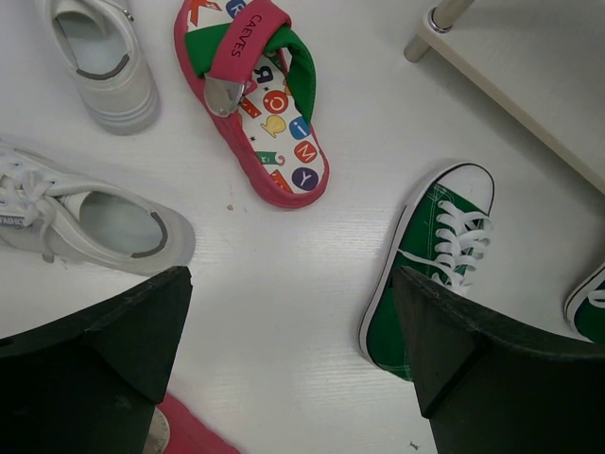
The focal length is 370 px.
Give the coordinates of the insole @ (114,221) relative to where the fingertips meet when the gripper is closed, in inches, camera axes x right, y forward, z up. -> (-7.1, 8.3, 1.0)
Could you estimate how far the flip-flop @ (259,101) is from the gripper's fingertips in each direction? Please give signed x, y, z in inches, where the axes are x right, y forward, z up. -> (-1.6, 9.0, 5.9)
